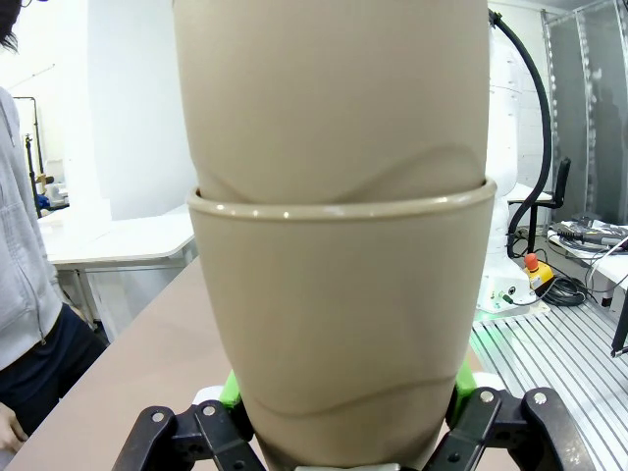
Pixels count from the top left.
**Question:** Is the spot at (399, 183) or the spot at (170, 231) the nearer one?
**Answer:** The spot at (399, 183).

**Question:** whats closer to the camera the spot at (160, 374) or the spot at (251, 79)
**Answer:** The spot at (251, 79).

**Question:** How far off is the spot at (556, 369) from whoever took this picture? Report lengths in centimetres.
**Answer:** About 57.0 centimeters.

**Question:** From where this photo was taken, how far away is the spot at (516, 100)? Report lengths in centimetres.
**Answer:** About 62.7 centimeters.

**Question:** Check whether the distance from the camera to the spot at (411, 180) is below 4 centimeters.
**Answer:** No.

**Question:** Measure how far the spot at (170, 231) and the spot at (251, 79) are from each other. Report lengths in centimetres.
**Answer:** About 143.4 centimeters.

